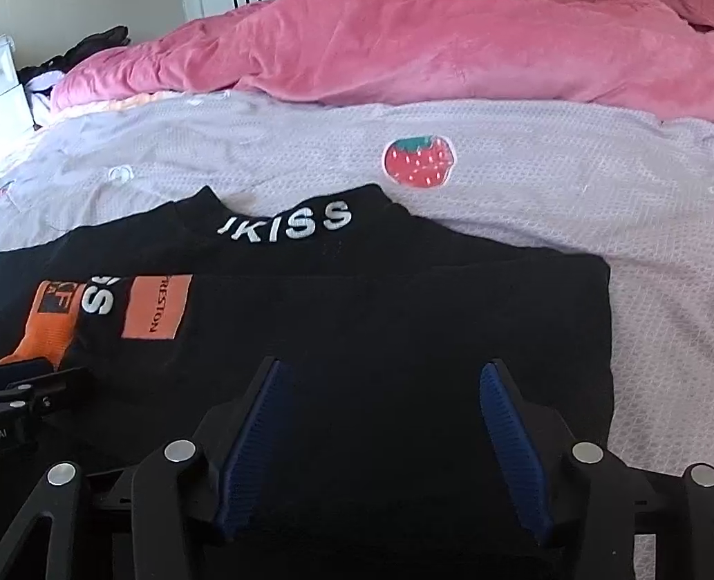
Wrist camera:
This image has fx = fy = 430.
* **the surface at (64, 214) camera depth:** 354 millimetres.
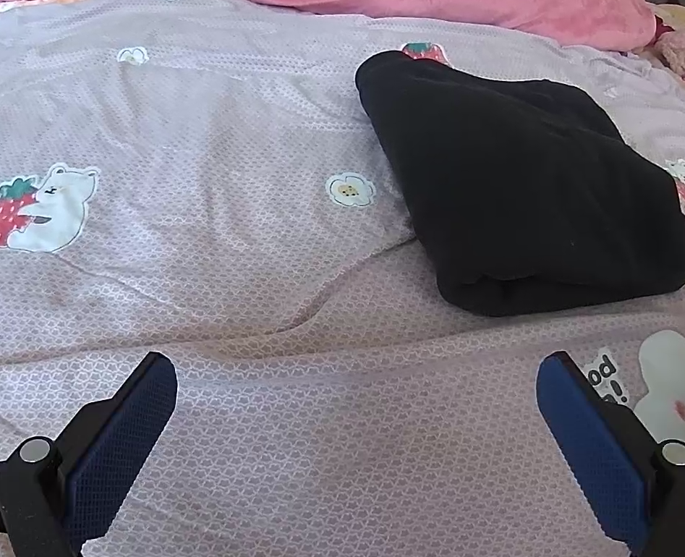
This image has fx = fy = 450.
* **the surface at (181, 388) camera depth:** 180 millimetres.
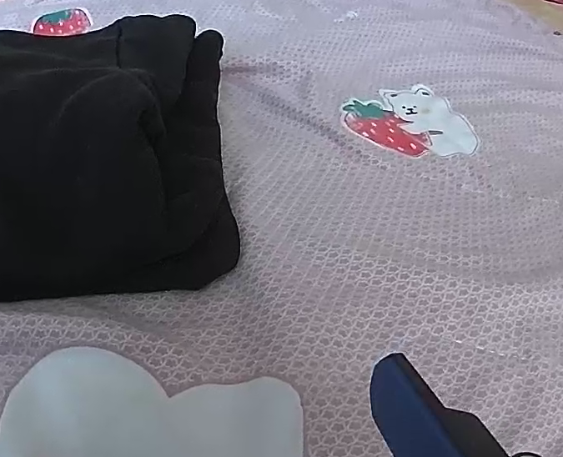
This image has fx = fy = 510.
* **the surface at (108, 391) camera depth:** 169 millimetres.
